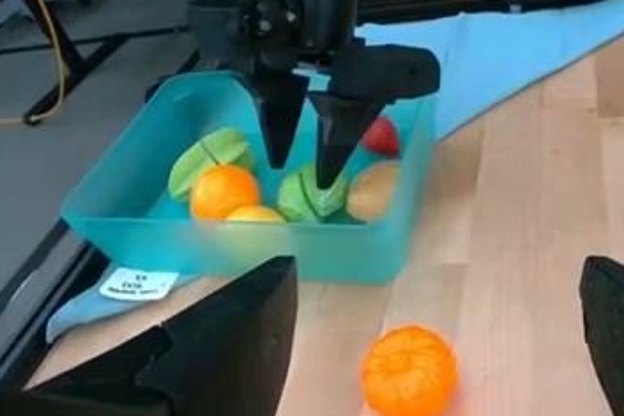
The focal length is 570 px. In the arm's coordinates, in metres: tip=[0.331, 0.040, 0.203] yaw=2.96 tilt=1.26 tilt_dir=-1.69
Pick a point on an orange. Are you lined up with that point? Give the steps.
Orange: pixel (410, 376)
Going straight down, the gripper lands: below the picture
Error right in the picture ~ -0.034 m
Error up in the picture ~ 0.093 m
Picture right, in the arm's axes = (cos(yaw), sin(yaw)) = (cos(2.96), sin(2.96)) = (-0.984, 0.181)
Picture up, in the arm's axes = (-sin(yaw), cos(yaw)) = (-0.181, -0.984)
Move = error right * picture right + error up * picture up = -0.034 * (-0.984, 0.181) + 0.093 * (-0.181, -0.984) = (0.017, -0.098) m
New position = tip + move = (0.331, 0.040) + (0.017, -0.098) = (0.348, -0.058) m
Distance to move = sqrt(0.017**2 + (-0.098)**2) = 0.099 m
Lined up (within 0.02 m)? 0.099 >= 0.02, so no
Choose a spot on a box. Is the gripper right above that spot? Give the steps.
Box: pixel (167, 241)
Going straight down, the gripper lands: below the picture
Error right in the picture ~ -0.201 m
Error up in the picture ~ 0.213 m
Picture right, in the arm's axes = (cos(yaw), sin(yaw)) = (cos(2.96), sin(2.96)) = (-0.984, 0.181)
Picture up, in the arm's axes = (-sin(yaw), cos(yaw)) = (-0.181, -0.984)
Move = error right * picture right + error up * picture up = -0.201 * (-0.984, 0.181) + 0.213 * (-0.181, -0.984) = (0.159, -0.246) m
New position = tip + move = (0.331, 0.040) + (0.159, -0.246) = (0.490, -0.206) m
Distance to move = sqrt(0.159**2 + (-0.246)**2) = 0.293 m
Lined up (within 0.02 m)? 0.293 >= 0.02, so no
